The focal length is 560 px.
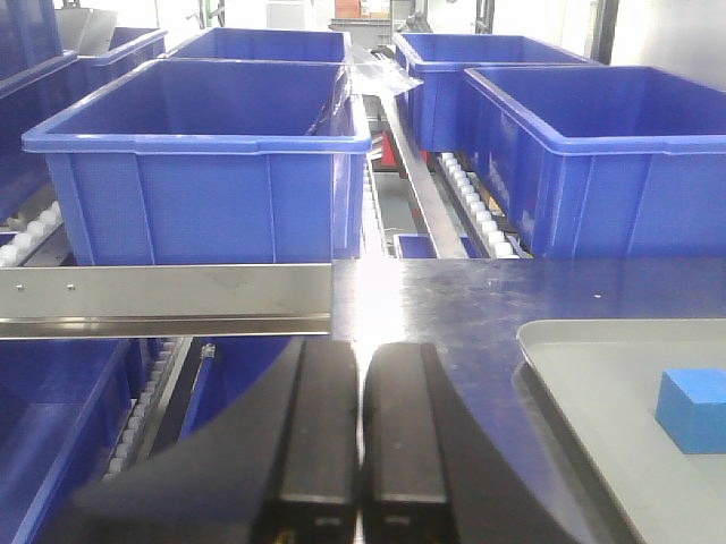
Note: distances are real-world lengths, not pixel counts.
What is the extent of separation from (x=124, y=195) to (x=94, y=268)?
93 mm

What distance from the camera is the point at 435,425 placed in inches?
3.49

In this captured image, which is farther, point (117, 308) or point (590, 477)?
point (117, 308)

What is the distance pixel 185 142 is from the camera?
556mm

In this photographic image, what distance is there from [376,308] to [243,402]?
16.60 inches

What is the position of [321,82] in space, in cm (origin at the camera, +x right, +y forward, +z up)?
(-4.8, 98.1, 29.0)

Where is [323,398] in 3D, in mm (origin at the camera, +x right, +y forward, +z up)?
(-4, 96, -26)

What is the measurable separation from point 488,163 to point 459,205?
0.079 meters

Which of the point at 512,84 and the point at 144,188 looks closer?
the point at 144,188

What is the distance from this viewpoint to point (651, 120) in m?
0.977

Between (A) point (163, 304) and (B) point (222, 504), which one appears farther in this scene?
(A) point (163, 304)

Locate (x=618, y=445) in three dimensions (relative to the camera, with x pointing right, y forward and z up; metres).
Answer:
(0.158, 0.331, -0.117)

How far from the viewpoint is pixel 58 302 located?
0.634 m

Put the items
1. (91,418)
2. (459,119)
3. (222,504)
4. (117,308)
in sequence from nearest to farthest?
(222,504) → (117,308) → (91,418) → (459,119)

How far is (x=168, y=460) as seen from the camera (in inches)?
2.86

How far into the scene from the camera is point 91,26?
124.4 cm

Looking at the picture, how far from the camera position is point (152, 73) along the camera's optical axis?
3.072 feet

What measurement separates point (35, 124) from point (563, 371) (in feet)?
2.565

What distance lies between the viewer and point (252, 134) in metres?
1.007

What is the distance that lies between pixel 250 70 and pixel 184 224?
46.1 cm

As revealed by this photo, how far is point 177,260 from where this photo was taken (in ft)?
2.075

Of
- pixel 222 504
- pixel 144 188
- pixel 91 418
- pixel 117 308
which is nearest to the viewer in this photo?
pixel 222 504

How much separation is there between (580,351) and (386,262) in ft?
0.782
